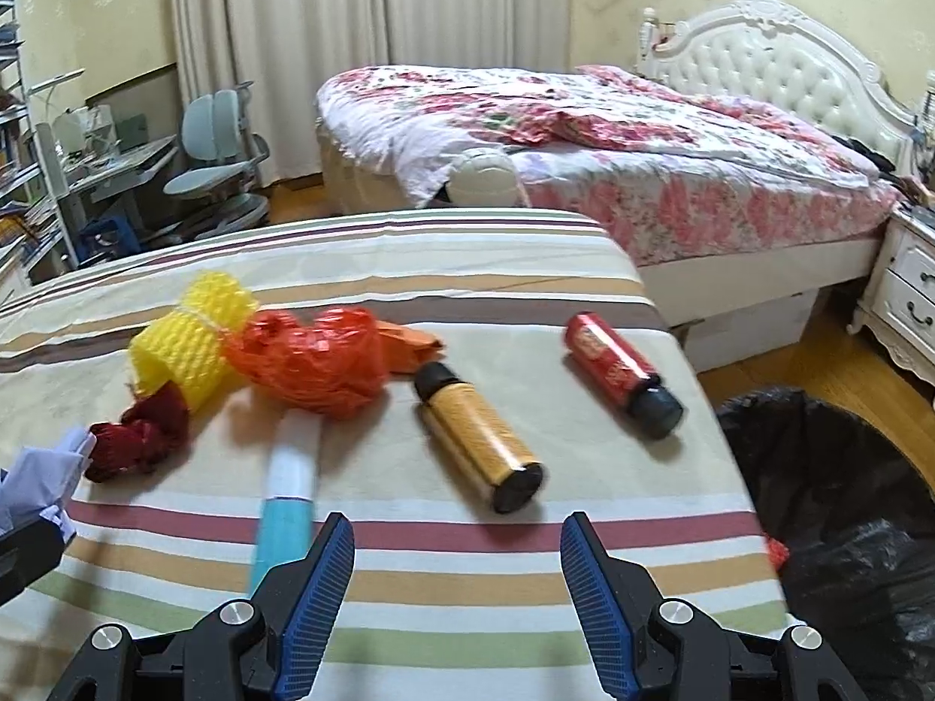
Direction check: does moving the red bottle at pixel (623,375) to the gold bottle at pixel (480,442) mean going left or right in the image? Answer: left
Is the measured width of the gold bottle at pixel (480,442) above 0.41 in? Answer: yes
